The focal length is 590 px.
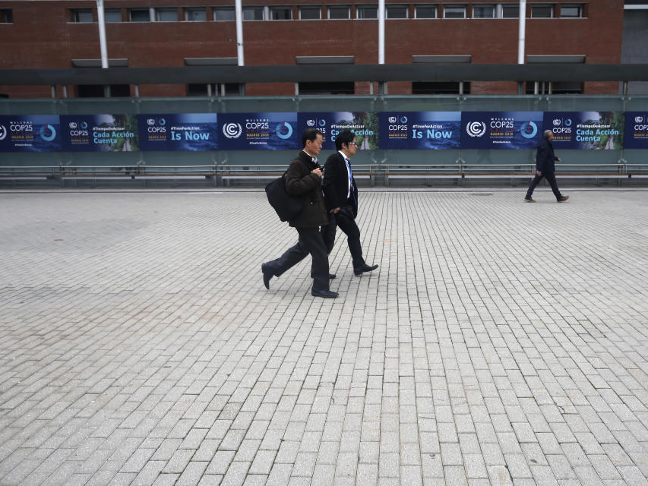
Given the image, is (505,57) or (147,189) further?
(505,57)

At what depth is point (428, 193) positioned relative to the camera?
17.1 metres

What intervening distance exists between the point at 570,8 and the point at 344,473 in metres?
33.9

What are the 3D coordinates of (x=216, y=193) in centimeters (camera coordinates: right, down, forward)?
(-316, -147, 1756)

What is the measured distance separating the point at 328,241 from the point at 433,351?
99.1 inches

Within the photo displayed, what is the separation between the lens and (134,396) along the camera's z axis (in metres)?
3.98

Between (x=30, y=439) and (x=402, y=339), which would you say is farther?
(x=402, y=339)

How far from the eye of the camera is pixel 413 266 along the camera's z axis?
7784 mm

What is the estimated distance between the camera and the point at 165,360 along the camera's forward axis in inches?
182

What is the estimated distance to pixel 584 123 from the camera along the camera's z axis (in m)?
17.7

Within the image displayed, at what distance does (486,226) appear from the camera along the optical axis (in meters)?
10.9

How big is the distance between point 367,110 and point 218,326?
13.7 metres

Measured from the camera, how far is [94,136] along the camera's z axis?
61.5ft

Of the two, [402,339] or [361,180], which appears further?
[361,180]

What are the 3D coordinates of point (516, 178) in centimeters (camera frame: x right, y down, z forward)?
(601, -200, 1827)

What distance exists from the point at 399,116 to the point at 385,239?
9133mm

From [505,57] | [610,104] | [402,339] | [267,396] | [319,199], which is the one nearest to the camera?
[267,396]

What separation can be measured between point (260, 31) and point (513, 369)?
3001 cm

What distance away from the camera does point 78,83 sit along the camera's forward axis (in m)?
18.8

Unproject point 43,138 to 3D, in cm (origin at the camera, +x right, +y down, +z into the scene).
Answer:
(-882, -329, 1885)

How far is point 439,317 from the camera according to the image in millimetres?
5610

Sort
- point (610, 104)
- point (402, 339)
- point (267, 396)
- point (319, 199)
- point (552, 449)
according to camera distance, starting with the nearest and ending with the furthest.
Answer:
point (552, 449)
point (267, 396)
point (402, 339)
point (319, 199)
point (610, 104)

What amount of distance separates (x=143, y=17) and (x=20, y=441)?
109 feet
